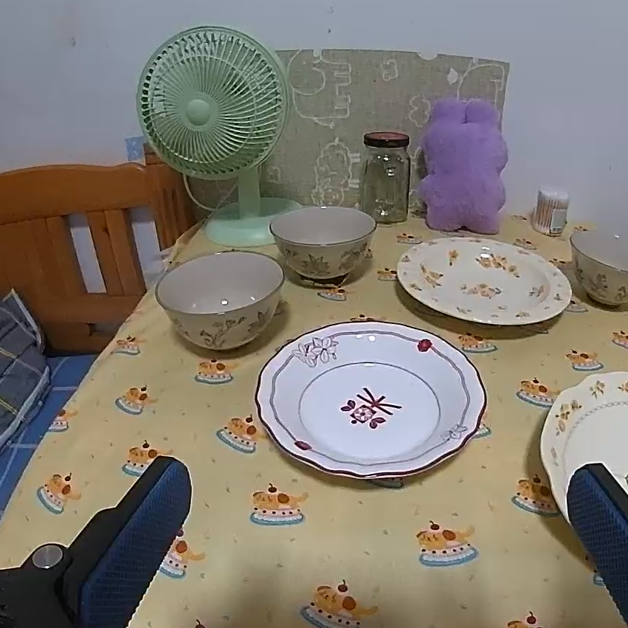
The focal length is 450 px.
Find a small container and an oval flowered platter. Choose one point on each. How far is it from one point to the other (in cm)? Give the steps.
Small container: pixel (387, 149), depth ≈ 65.2 cm
Oval flowered platter: pixel (358, 399), depth ≈ 37.5 cm
Gap across the image ≈ 33.4 cm
Depth gap = 65.2 - 37.5 = 27.7 cm
Total distance = sqrt(gap across the image^2 + depth gap^2) = sqrt(33.4^2 + 27.7^2) = 43.4 cm
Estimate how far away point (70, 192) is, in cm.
71.8
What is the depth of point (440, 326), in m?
0.478
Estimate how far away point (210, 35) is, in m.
0.442
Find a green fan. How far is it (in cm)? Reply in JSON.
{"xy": [215, 92], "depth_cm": 47.2}
